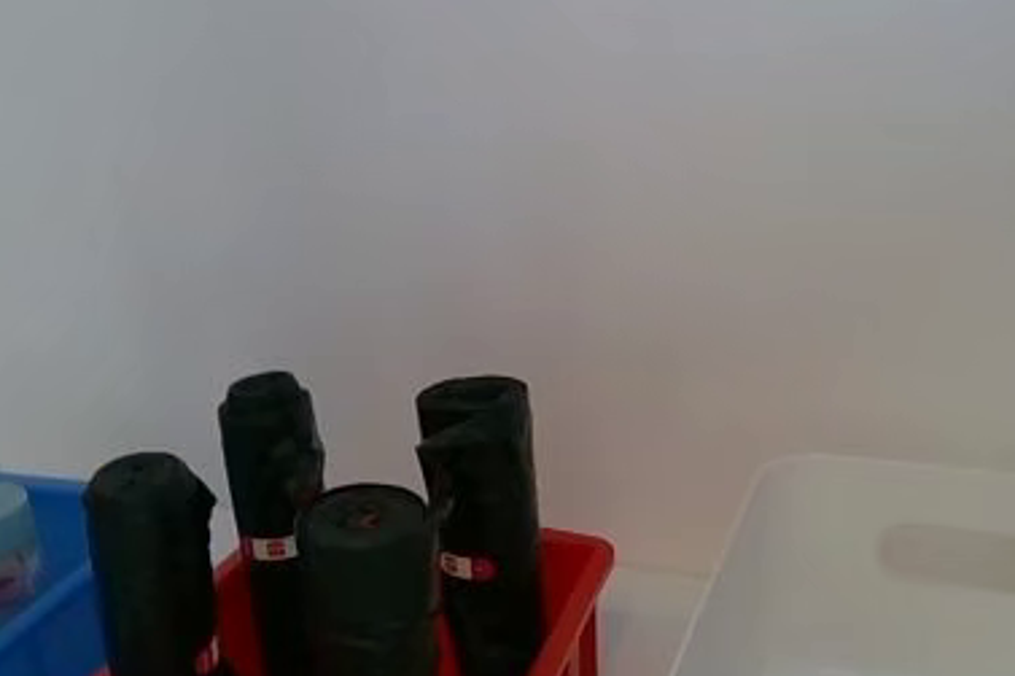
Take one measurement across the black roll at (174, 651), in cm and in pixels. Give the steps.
True span ≈ 3.8 cm
Endpoints: (108, 662), (217, 644)
Span in pixels = √((217 - 108)² + (662 - 644)²) = 110 px
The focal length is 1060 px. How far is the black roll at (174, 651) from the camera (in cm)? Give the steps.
Depth = focal length · true span / span in pixels = 1060 · 3.8 / 110 = 36.6 cm
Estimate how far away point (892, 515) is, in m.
0.495
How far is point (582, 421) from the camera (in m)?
0.610
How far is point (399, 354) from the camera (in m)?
0.625
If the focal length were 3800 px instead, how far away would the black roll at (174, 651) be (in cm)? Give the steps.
Depth = focal length · true span / span in pixels = 3800 · 3.8 / 110 = 131.3 cm
